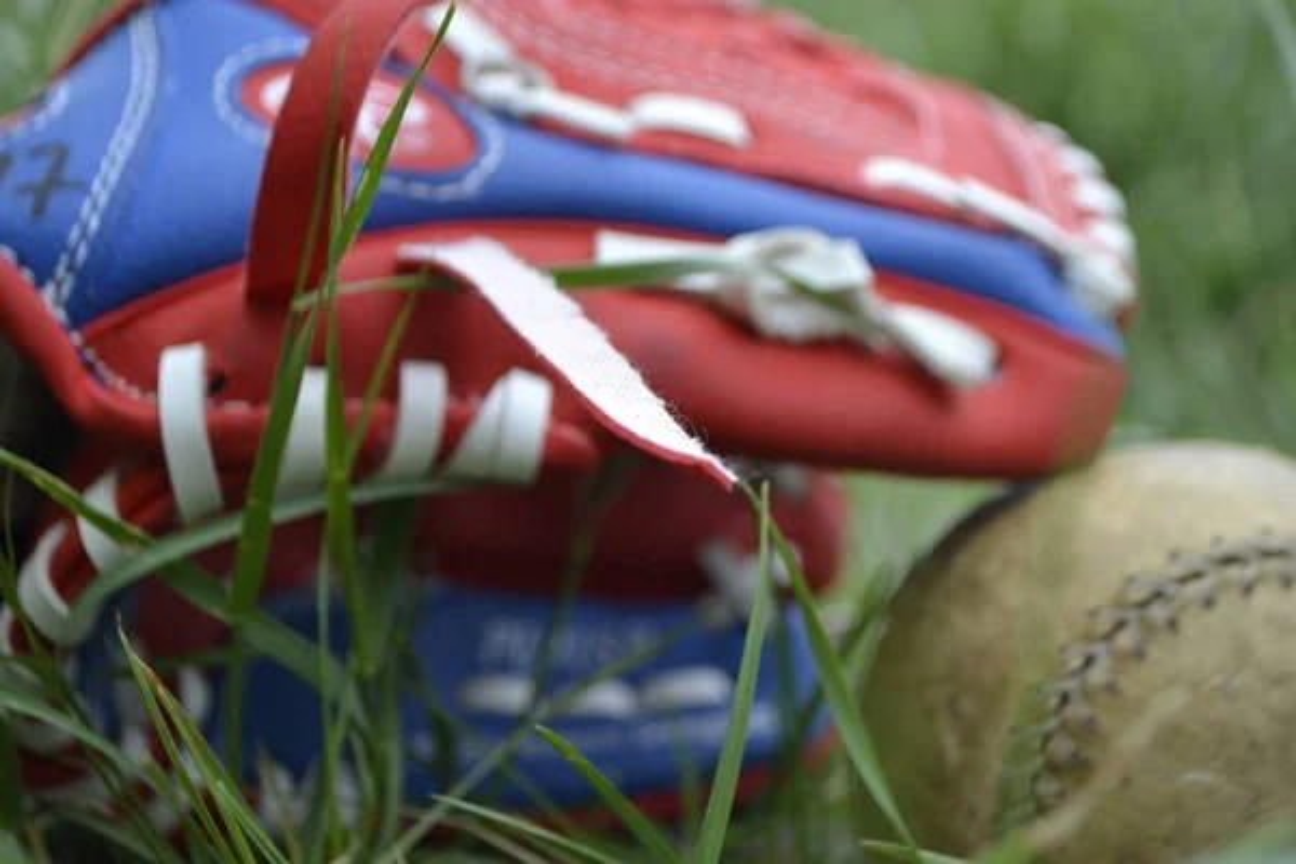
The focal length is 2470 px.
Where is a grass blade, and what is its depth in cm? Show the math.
Location: (217, 534)
Endpoints: (74, 603), (454, 482)
Size in the image = √((454 − 74)² + (603 − 482)²) = 399 px
Physical size ≈ 4.6 cm
Depth = focal length × physical size / size in the image = 2470 × 4.6 / 399 = 28.5 cm
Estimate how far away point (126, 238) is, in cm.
29.0
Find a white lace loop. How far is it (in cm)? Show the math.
Location: (802, 316)
Endpoints: (599, 234), (996, 355)
Size in the image = √((996 − 599)² + (355 − 234)²) = 415 px
Physical size ≈ 5.3 cm
Depth = focal length × physical size / size in the image = 2470 × 5.3 / 415 = 31.5 cm
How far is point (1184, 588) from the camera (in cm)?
29.9
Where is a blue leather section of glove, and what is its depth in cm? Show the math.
Location: (517, 651)
Endpoints: (76, 683), (815, 690)
Size in the image = √((815 − 76)² + (690 − 683)²) = 739 px
Physical size ≈ 10.3 cm
Depth = focal length × physical size / size in the image = 2470 × 10.3 / 739 = 34.4 cm
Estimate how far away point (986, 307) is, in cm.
33.8
